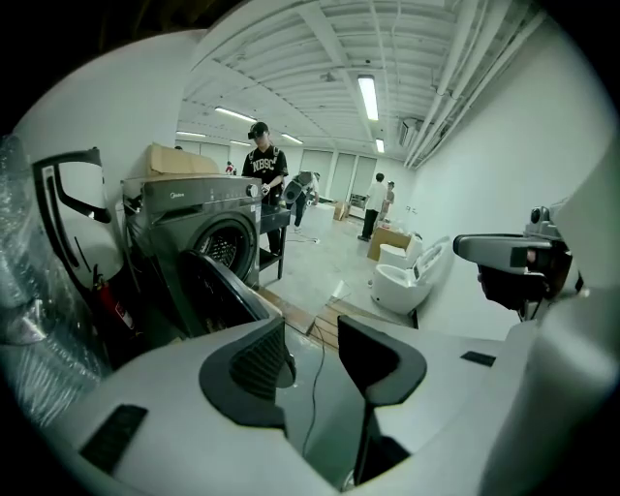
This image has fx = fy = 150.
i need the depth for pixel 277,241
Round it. 6 feet
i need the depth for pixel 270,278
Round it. 6 feet
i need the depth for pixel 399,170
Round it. 14 feet
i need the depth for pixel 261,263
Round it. 4 feet
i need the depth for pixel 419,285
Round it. 4 feet
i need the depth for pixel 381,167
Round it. 15 feet
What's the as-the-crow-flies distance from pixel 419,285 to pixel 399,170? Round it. 15 feet
